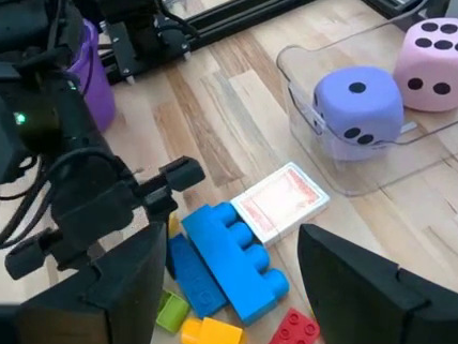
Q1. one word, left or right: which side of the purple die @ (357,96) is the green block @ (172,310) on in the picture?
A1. left

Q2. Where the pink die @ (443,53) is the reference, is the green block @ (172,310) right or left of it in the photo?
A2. left

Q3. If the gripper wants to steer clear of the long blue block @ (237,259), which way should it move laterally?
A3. left

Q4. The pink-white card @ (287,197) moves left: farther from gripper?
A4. no

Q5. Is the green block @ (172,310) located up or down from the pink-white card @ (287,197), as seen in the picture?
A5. down

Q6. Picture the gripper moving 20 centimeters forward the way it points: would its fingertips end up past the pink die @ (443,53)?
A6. no

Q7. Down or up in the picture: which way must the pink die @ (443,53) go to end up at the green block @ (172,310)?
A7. down

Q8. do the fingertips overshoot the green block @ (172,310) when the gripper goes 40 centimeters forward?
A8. yes

